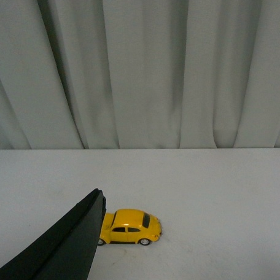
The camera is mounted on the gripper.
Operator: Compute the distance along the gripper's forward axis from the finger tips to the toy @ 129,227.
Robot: Roughly 16.7 centimetres.
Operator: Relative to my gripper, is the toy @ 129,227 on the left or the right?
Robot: Left.
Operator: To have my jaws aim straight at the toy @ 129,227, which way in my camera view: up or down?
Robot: Down.
